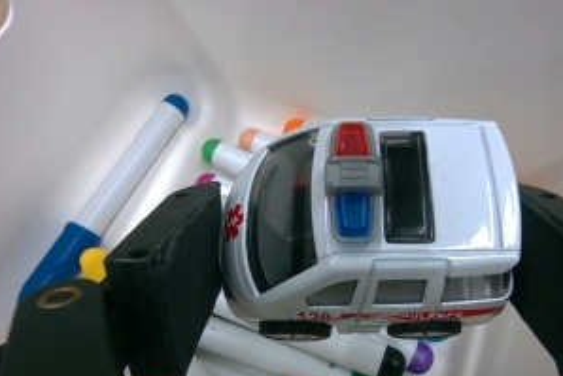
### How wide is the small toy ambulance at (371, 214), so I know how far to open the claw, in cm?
6.6 cm

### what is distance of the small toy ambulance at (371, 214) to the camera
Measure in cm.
8.2 cm

